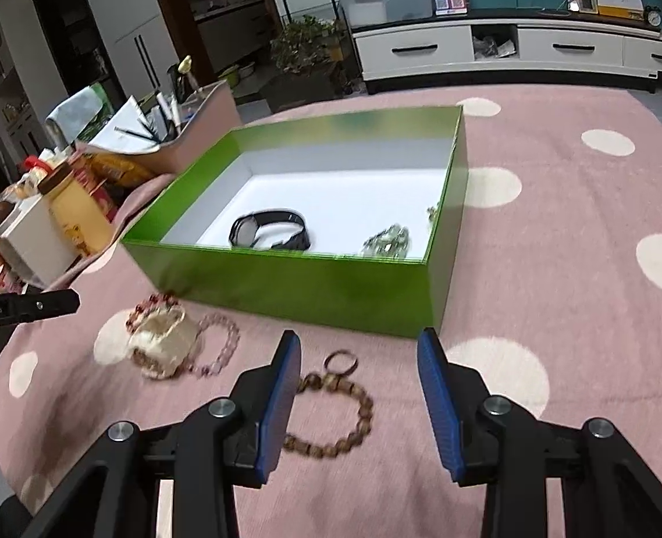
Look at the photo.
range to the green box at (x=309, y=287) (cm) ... 21.7
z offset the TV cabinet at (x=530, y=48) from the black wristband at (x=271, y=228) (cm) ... 94.6
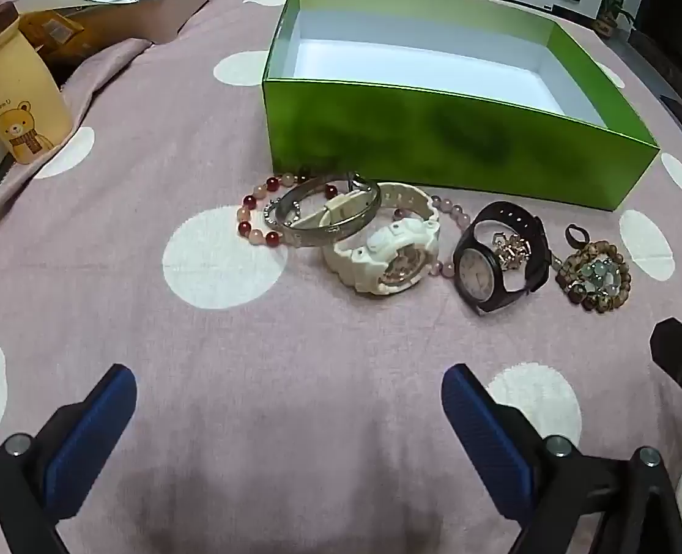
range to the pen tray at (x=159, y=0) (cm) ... 28.3
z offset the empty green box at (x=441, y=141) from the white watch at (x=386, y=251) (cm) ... 3.4
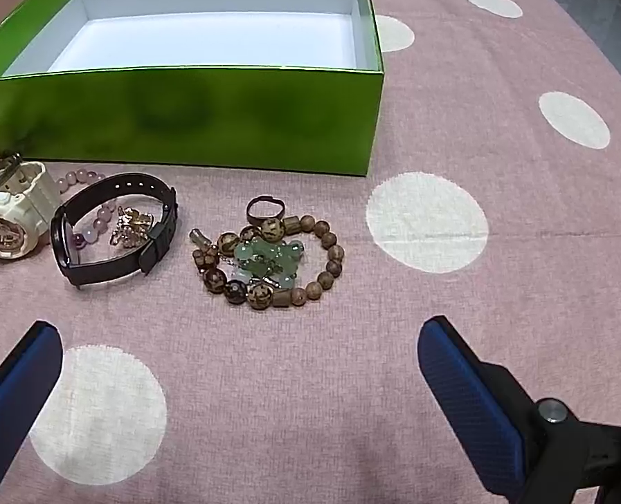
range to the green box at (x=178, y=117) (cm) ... 21.1
